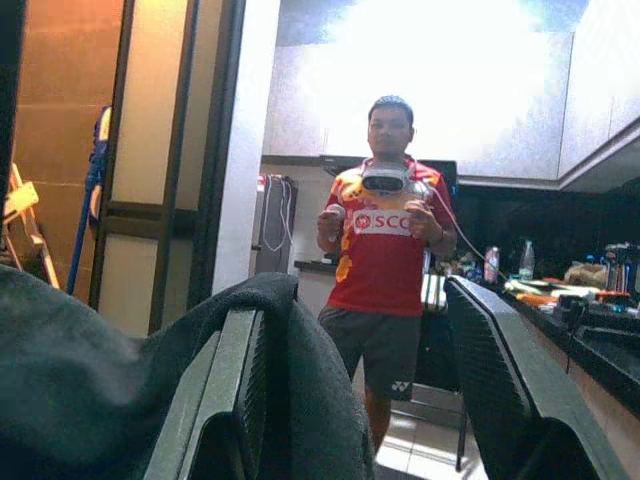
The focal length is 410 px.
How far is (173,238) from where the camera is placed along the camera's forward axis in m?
1.02

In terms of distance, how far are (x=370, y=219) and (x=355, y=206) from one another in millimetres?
67

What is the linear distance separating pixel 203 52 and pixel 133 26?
0.26 m

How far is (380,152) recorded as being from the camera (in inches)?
50.14

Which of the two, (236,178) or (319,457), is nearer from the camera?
(319,457)

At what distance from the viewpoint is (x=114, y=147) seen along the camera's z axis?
1096 mm

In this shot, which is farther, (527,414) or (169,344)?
(169,344)

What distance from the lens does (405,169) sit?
4.062 feet

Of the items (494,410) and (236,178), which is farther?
(236,178)

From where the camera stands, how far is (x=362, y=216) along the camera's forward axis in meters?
1.24

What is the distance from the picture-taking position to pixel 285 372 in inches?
4.01

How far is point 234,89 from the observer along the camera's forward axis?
1020 millimetres

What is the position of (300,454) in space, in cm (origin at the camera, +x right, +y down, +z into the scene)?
(-0.5, 5.2, 9.4)

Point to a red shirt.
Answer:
(385, 254)

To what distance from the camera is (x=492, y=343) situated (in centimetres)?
8.1

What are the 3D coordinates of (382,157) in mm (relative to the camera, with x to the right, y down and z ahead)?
(190, -237, 1275)

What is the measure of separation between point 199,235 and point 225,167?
0.19 m
